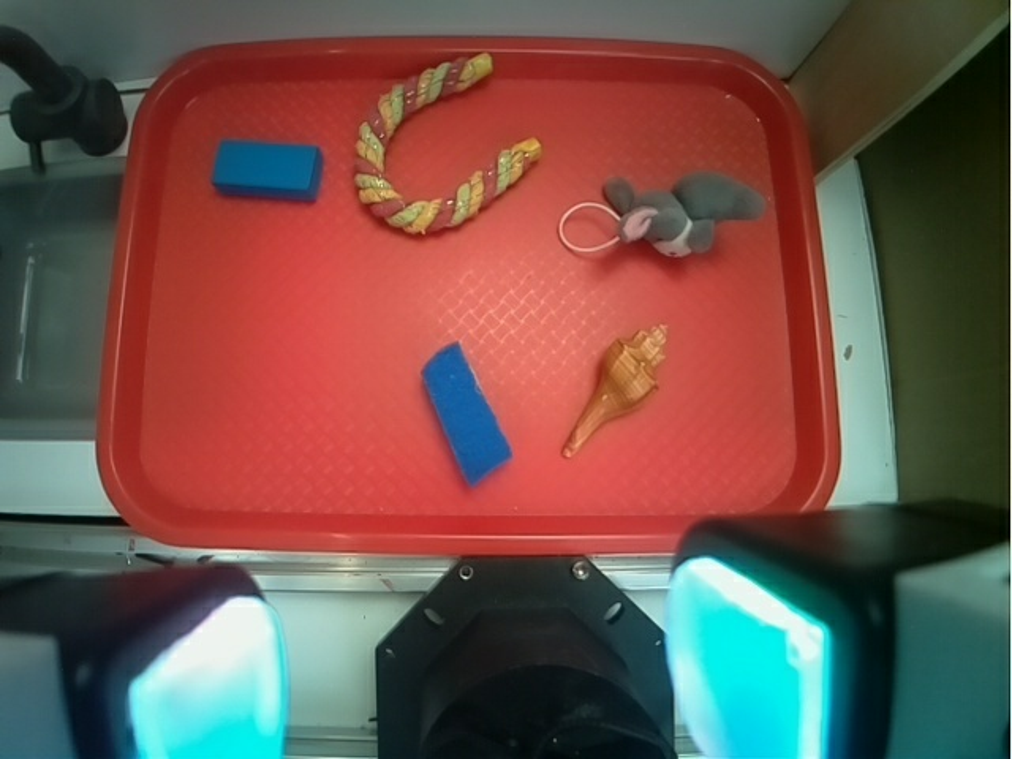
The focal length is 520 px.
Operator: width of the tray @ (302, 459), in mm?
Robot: About 403 mm.
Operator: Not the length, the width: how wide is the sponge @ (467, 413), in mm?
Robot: Maybe 27 mm.
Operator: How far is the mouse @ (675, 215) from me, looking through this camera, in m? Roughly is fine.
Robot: The mouse @ (675, 215) sits about 0.26 m away.
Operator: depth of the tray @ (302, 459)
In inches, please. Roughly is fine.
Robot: Estimated at 11 in.
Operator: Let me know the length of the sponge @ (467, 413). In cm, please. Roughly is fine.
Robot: Estimated 7 cm.
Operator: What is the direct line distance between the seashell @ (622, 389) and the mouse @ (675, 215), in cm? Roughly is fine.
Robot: Roughly 9 cm in a straight line.
